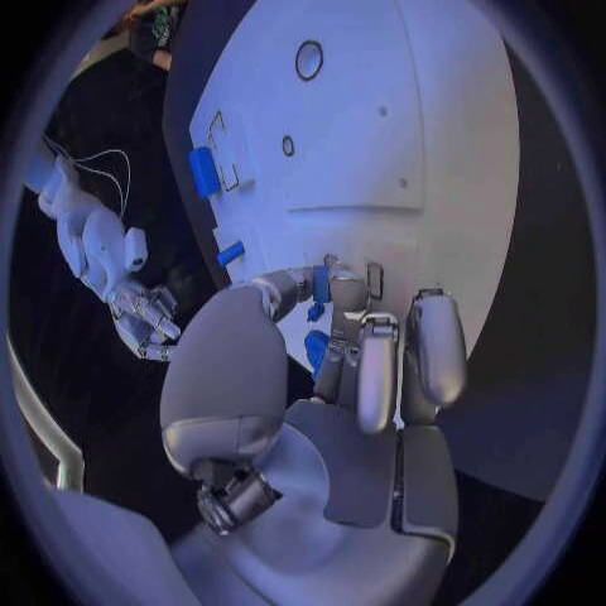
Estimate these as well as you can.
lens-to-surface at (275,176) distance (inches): 5
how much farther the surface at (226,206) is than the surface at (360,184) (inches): 5
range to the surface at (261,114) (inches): 4
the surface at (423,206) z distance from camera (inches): 3
